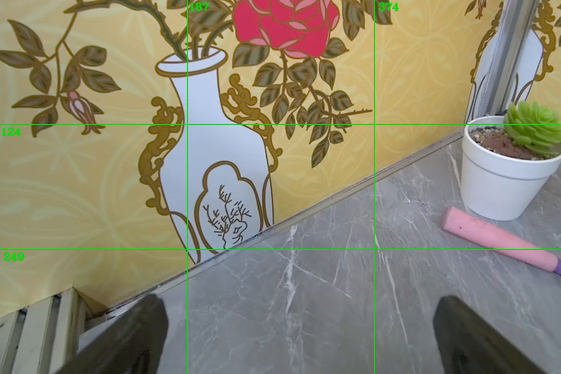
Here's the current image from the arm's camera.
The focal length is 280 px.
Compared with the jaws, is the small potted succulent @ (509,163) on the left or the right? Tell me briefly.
From what I can see, right.

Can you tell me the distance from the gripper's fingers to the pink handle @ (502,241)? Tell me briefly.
approx 28.3 cm

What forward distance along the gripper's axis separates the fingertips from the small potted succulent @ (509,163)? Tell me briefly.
Around 18.4 cm to go.

